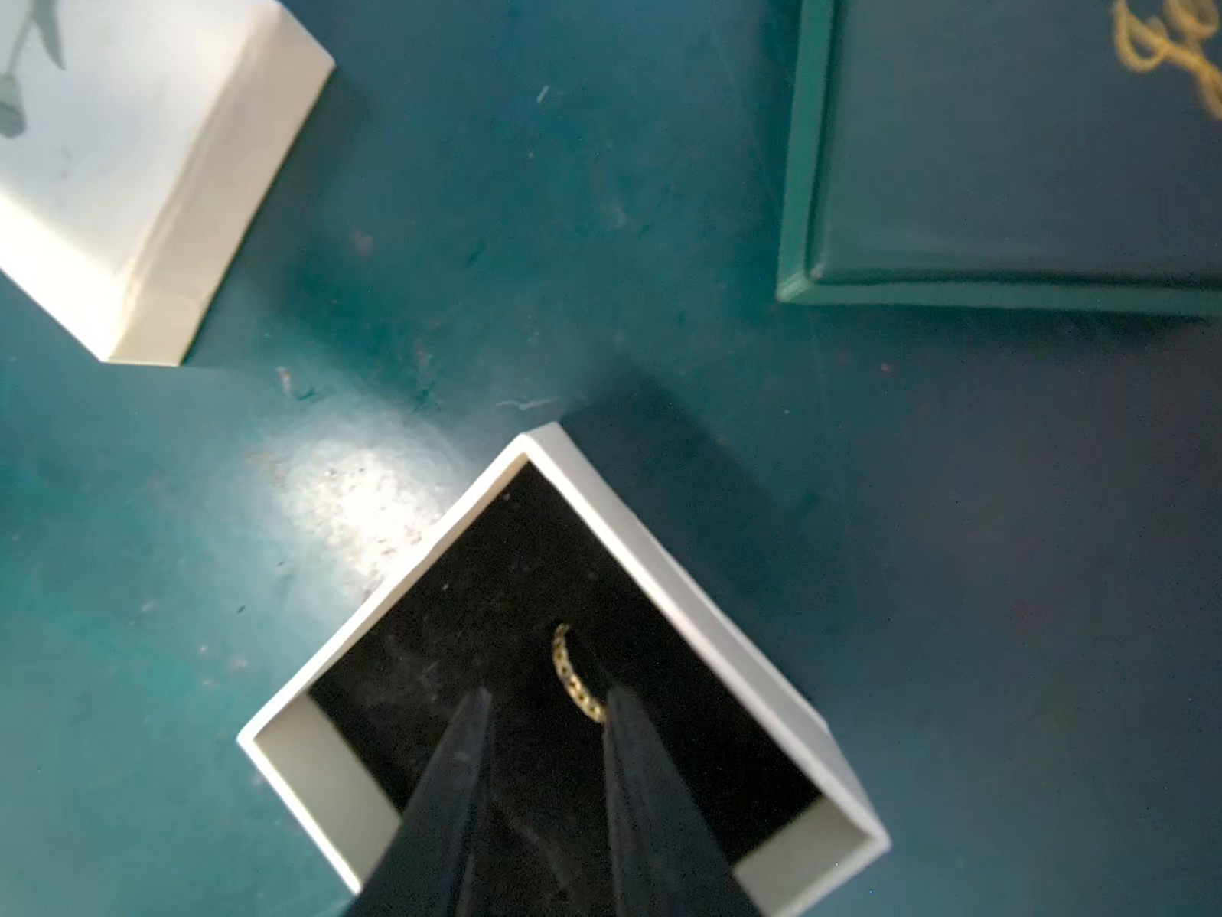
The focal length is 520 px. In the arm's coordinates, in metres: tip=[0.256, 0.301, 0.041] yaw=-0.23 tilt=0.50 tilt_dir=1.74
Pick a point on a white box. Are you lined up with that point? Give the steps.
White box: at (92, 134)
Going straight down, the gripper lands at: (584, 666)
Offset right in the image ~ -0.104 m
Offset up in the image ~ 0.112 m
Image right, in the arm's axes = (cos(yaw), sin(yaw)) = (cos(-0.23), sin(-0.23)) = (0.974, -0.228)
Image up, in the arm's axes = (-sin(yaw), cos(yaw)) = (0.228, 0.974)
Move = offset right * image right + offset up * image up = -0.104 * (0.974, -0.228) + 0.112 * (0.228, 0.974) = (-0.076, 0.133) m
Goal = tip + move = (0.256, 0.301) + (-0.076, 0.133) = (0.180, 0.434) m
Length of the move = sqrt((-0.076)**2 + 0.133**2) = 0.153 m
Lined up (within 0.02 m)? 0.153 >= 0.02, so no
